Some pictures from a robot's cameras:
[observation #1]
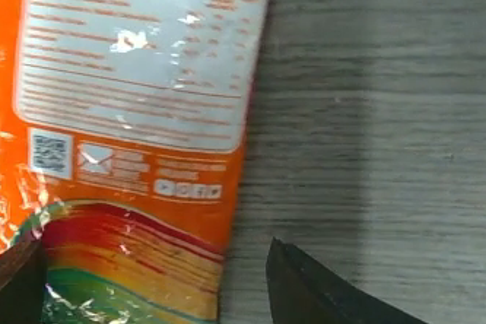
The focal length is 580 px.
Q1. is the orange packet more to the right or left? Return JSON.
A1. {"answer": "left"}

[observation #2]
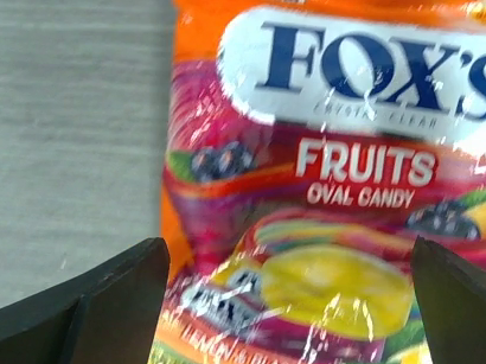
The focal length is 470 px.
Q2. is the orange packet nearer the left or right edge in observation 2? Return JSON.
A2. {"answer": "right"}

